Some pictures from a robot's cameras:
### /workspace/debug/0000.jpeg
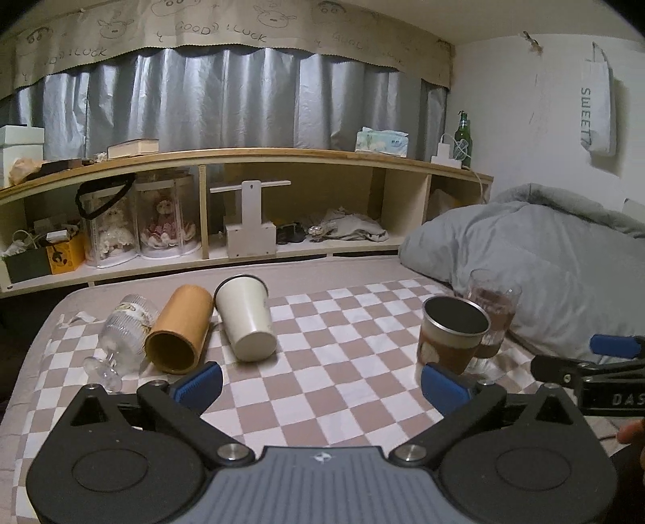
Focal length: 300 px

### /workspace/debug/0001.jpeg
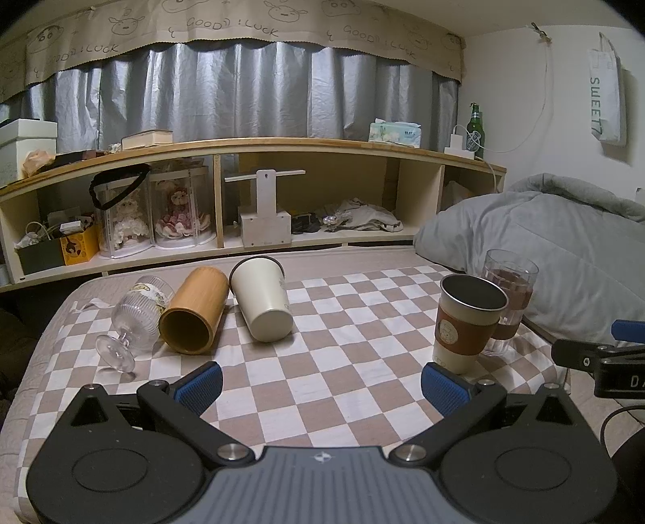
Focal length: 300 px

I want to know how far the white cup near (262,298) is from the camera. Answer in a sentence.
The distance between the lens and the white cup near (262,298) is 0.372 metres.

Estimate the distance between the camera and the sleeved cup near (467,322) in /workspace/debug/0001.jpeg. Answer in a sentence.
Measured from the camera, the sleeved cup near (467,322) in /workspace/debug/0001.jpeg is 0.292 metres away.

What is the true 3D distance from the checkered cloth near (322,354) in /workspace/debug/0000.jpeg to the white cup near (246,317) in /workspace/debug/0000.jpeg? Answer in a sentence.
The white cup near (246,317) in /workspace/debug/0000.jpeg lies at a distance from the checkered cloth near (322,354) in /workspace/debug/0000.jpeg of about 0.116 metres.

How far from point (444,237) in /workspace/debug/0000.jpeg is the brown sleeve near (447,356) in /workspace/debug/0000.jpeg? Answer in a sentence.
Measured in 3D, the distance from the brown sleeve near (447,356) in /workspace/debug/0000.jpeg to point (444,237) in /workspace/debug/0000.jpeg is 0.558 metres.

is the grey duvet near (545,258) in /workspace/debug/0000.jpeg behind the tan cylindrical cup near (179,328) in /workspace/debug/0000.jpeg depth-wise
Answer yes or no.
Yes.

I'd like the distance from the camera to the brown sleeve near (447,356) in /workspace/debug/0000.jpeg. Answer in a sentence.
From the lens, the brown sleeve near (447,356) in /workspace/debug/0000.jpeg is about 0.310 metres away.

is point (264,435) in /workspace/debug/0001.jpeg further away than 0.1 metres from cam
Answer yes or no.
Yes.

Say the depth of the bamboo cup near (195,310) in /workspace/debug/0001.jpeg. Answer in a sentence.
Looking through the camera, the bamboo cup near (195,310) in /workspace/debug/0001.jpeg is about 0.326 metres away.

